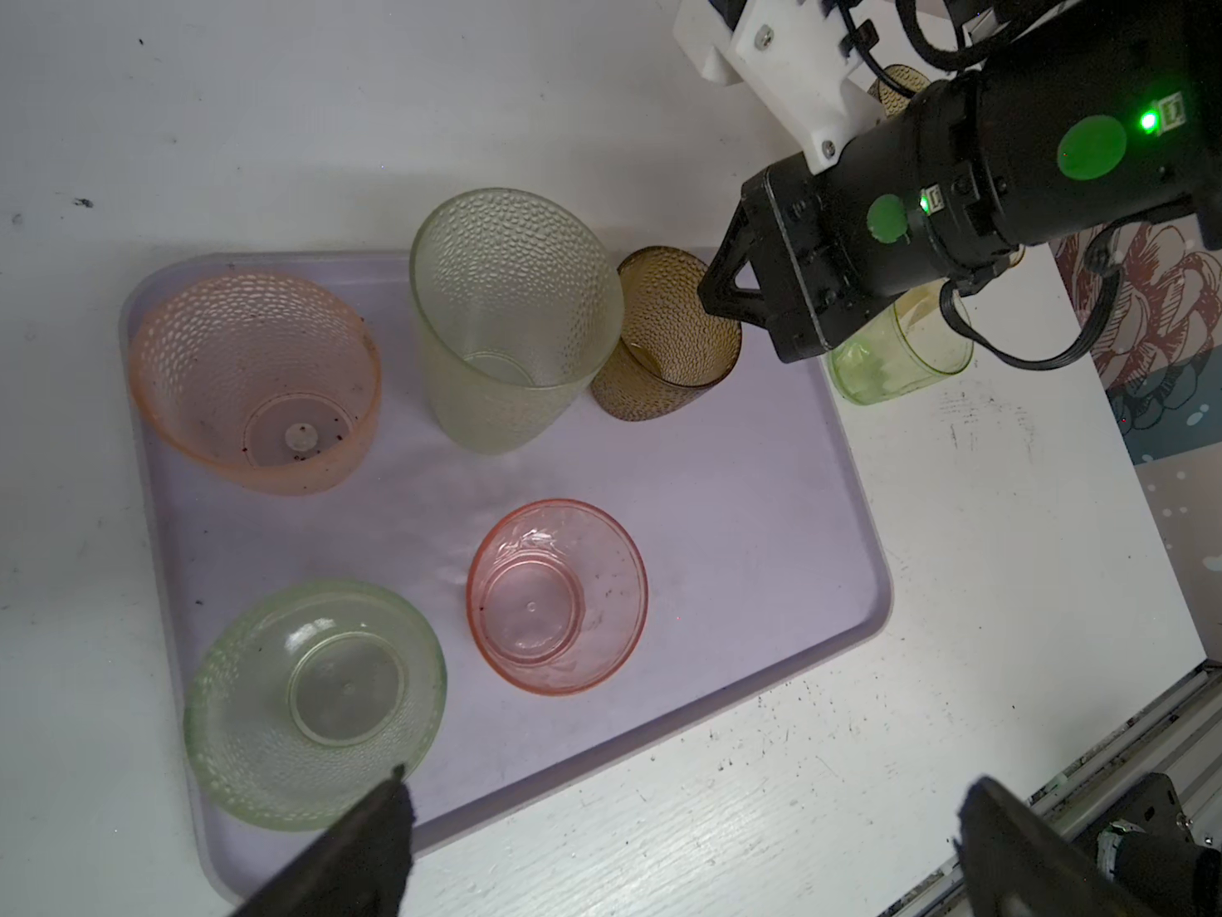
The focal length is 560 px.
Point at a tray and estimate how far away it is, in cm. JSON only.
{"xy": [728, 483], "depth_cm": 36.5}
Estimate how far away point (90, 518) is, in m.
0.232
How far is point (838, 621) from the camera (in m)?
0.375
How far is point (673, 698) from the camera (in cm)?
31.5
